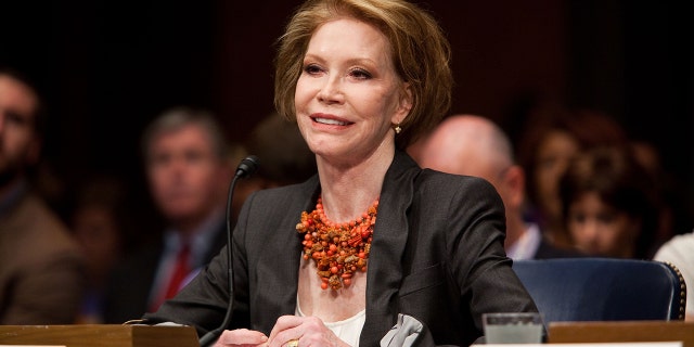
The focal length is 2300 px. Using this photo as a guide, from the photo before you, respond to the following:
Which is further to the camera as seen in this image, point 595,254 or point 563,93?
point 563,93

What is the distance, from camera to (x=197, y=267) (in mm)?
10211

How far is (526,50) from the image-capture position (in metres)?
14.5

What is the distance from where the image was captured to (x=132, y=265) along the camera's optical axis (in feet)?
35.8

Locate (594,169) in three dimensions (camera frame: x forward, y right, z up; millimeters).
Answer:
(9555, 1029, 16)

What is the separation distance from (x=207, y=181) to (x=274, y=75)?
5254mm

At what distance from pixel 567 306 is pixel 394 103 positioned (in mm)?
1036

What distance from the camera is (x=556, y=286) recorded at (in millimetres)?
6281

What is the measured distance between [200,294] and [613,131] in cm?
530

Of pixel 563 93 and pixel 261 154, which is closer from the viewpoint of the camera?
pixel 261 154

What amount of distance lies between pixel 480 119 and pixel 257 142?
5.36ft

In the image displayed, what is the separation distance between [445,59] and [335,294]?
0.69 m

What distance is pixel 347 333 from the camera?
5184 mm

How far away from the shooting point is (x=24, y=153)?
10.2 m

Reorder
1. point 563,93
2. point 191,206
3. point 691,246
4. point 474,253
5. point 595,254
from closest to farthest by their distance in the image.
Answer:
point 474,253 < point 691,246 < point 595,254 < point 191,206 < point 563,93

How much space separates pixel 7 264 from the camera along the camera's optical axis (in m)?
9.40

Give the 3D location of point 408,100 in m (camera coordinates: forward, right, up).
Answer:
(5.56, 0.15, 0.18)

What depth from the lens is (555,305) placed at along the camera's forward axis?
6.27 meters

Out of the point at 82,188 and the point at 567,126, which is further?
the point at 82,188

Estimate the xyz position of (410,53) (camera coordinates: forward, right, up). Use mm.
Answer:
(5406, 149, 281)

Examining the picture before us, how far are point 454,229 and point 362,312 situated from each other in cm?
31

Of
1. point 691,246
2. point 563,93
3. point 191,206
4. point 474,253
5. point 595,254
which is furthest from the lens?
point 563,93

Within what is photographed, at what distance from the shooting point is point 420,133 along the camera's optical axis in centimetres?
568
